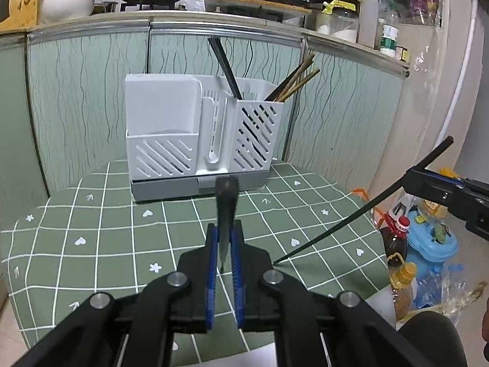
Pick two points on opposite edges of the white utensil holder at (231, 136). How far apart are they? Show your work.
True span ≈ 16.5 cm
Opposite edges: (204, 75), (205, 176)
Span in the image = √((205 - 204)² + (176 - 75)²) = 101 px
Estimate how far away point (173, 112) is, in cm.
33.6
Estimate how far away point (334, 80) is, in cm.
67.2
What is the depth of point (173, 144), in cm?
34.4
